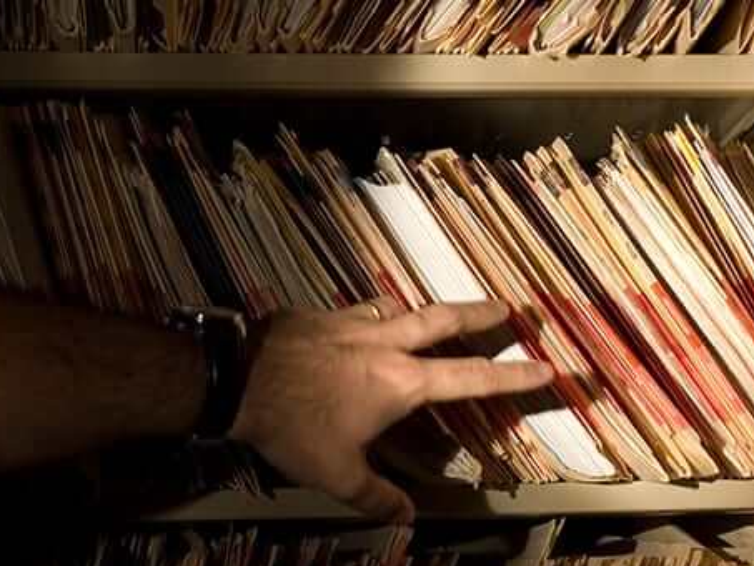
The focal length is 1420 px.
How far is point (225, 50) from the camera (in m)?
0.768
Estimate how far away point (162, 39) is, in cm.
76.8
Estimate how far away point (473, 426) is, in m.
0.780
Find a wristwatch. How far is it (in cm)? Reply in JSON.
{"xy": [217, 363], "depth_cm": 72.7}
